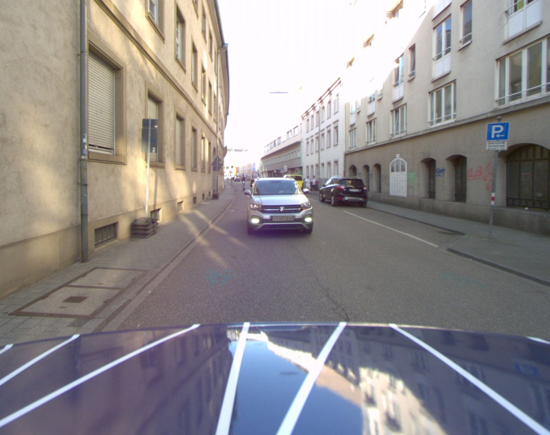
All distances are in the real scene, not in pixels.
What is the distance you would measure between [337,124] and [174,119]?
18.1 metres

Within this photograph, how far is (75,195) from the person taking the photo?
15.0 ft

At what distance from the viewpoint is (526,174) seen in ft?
33.7

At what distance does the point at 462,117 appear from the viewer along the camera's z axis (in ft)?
34.8

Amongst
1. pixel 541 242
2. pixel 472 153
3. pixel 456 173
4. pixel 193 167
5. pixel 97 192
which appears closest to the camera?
pixel 97 192

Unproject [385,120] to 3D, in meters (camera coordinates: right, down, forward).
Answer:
(6.23, -5.63, 16.50)

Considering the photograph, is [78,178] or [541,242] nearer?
[78,178]

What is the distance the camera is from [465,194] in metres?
11.4

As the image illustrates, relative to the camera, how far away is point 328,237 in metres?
8.16

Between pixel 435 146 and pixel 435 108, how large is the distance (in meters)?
1.63

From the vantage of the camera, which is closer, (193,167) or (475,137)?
(475,137)

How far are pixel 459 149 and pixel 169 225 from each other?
35.4 feet

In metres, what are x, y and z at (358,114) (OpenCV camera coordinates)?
(5.90, -7.48, 20.49)

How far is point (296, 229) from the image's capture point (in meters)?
7.34

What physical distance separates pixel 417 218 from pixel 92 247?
1175 centimetres

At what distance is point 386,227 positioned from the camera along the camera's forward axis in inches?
408

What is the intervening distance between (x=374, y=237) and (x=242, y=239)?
3761 millimetres

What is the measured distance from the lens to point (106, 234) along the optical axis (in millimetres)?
5927

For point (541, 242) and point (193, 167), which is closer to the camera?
point (541, 242)

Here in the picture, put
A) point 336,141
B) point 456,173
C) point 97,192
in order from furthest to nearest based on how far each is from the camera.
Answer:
point 336,141 → point 456,173 → point 97,192

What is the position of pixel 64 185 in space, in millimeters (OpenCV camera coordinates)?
(-3462, -515, 4305)

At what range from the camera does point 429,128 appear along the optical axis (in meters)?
12.6

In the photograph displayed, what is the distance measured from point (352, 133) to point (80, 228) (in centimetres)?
2086
